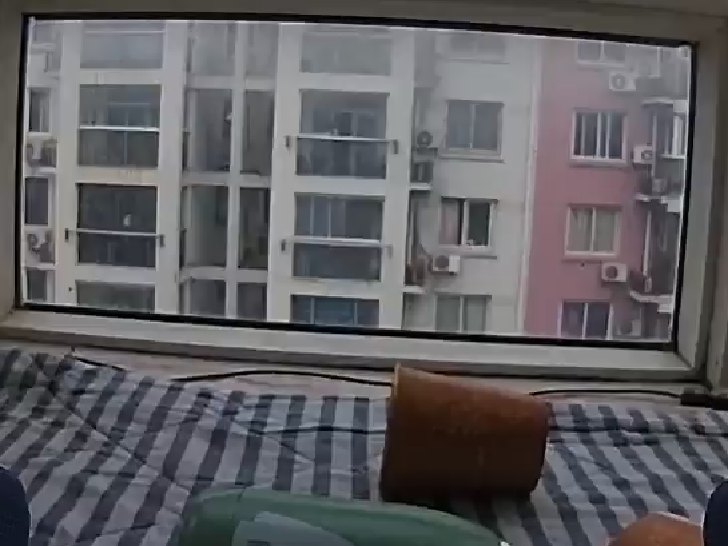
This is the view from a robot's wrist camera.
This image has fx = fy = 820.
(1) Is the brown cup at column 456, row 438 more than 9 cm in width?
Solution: no
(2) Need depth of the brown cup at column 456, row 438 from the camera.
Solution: About 41.1 cm.
